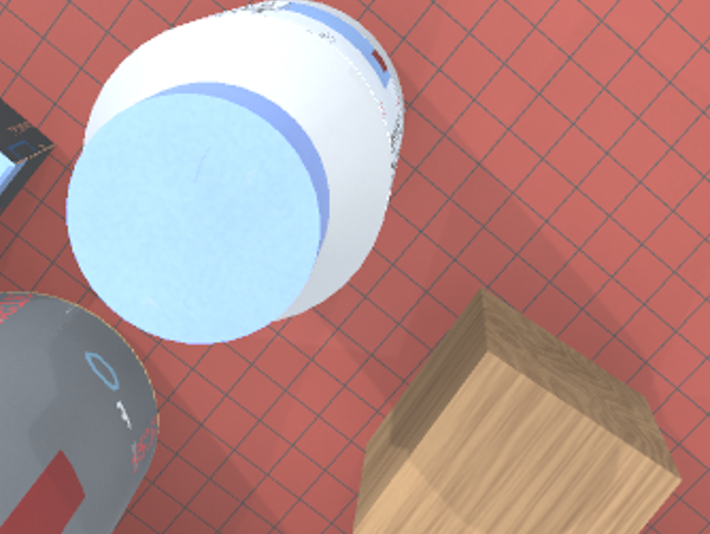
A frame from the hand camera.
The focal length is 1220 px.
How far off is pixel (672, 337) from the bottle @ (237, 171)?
5.2 inches
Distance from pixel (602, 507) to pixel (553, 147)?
2.8 inches
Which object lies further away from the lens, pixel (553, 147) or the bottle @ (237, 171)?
pixel (553, 147)
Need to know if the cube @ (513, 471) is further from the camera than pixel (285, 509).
no
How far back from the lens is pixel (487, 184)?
9.5 inches
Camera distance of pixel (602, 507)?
8.4 inches
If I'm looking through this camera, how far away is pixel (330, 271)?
6.7 inches
